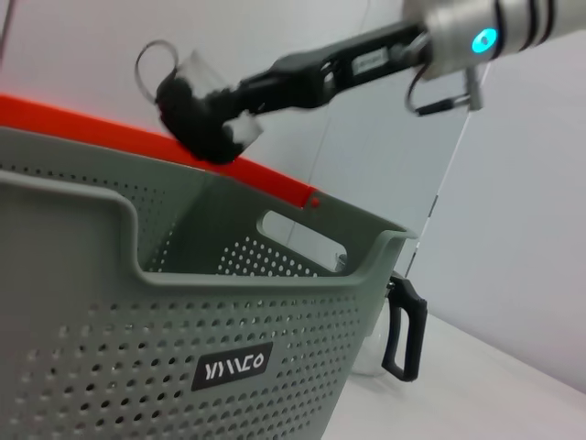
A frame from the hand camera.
1. distance from camera to pixel column 58, row 306 in inches? No need to be exact. Use a full sentence.
Measured from the camera, pixel column 58, row 306 is 9 in away.
2. Do you think pixel column 32, row 425 or pixel column 477, row 401 is closer to the camera? Use a full sentence.
Comparing how far pixel column 32, row 425 and pixel column 477, row 401 are from the camera, the nearer is pixel column 32, row 425.
3. Say the depth of pixel column 497, row 258. Use inches. No need to be exact. Use a full sentence.
Relative to the camera, pixel column 497, row 258 sits at a depth of 37 in.
